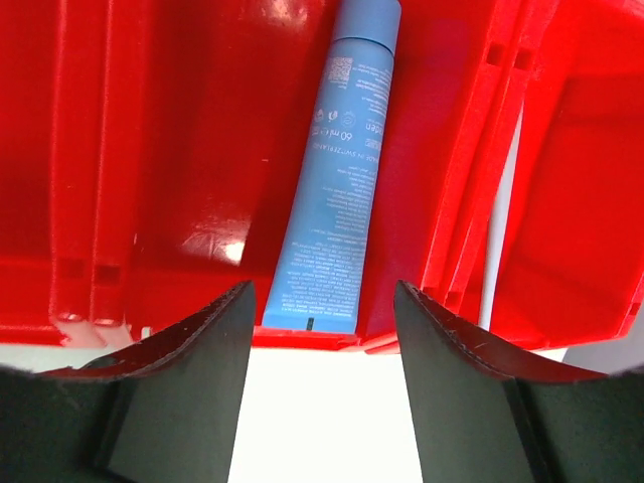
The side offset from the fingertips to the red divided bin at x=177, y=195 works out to 7 centimetres to the left.
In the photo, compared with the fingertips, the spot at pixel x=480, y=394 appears lower.
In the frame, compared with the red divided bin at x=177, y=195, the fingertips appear lower.
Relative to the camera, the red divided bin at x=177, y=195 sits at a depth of 19 centimetres.
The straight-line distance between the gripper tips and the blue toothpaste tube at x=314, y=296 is 3 centimetres.
